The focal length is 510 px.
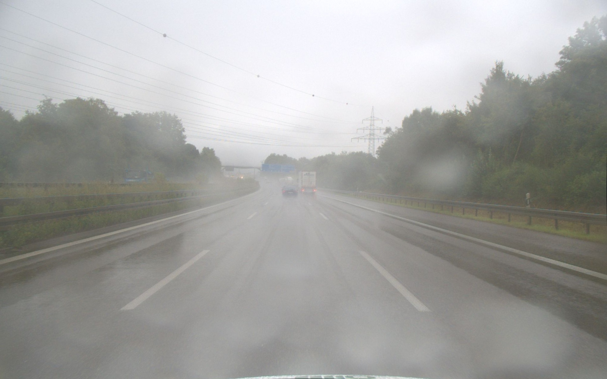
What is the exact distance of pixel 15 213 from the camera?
12729mm

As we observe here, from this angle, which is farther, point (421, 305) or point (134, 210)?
point (134, 210)

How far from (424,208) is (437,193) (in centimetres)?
1488

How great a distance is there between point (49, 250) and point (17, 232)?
1.44 metres

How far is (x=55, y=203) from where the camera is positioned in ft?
49.9

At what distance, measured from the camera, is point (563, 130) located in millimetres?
33031

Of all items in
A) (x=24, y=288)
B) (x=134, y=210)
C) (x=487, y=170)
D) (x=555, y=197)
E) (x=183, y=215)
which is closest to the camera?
(x=24, y=288)

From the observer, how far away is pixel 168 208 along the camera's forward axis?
90.9ft

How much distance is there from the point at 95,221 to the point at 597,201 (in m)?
21.8

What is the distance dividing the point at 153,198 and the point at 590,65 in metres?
37.0

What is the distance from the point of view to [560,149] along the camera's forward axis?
105 feet

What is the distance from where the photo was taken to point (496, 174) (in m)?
37.3

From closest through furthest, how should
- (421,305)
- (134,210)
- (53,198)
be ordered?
(421,305) < (53,198) < (134,210)

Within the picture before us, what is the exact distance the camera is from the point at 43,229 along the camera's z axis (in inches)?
535

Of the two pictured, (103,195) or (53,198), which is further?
(103,195)

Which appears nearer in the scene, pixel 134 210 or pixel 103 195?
pixel 103 195

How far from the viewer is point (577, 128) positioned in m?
31.4

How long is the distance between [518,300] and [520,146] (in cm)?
3552

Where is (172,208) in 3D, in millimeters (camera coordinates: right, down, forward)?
(-7610, 1180, 28588)

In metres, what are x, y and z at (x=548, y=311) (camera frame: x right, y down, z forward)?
(3.00, 1.50, 6.40)

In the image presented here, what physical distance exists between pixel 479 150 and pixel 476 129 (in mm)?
9490

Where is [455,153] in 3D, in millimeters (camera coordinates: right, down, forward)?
(14361, -3099, 50011)

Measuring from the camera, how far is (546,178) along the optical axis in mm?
29455
